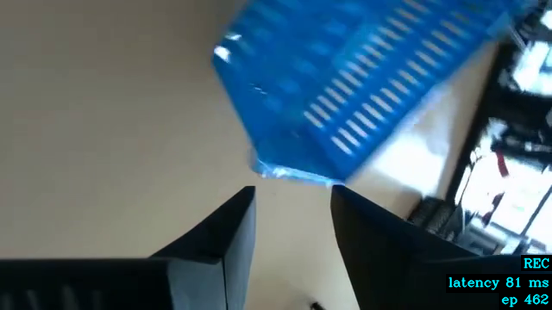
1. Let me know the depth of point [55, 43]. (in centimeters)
10.1 centimeters.
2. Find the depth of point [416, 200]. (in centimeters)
43.7 centimeters.
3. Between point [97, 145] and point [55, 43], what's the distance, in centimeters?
4.2 centimeters.
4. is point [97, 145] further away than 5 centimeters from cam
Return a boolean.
True
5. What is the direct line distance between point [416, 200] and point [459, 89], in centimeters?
17.5 centimeters.
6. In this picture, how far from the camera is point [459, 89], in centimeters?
36.0 centimeters.
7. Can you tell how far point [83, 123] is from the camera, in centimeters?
11.7 centimeters.
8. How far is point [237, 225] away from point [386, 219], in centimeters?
4.1 centimeters.
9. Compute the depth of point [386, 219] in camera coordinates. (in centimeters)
7.8 centimeters.
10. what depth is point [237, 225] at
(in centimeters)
7.2 centimeters.
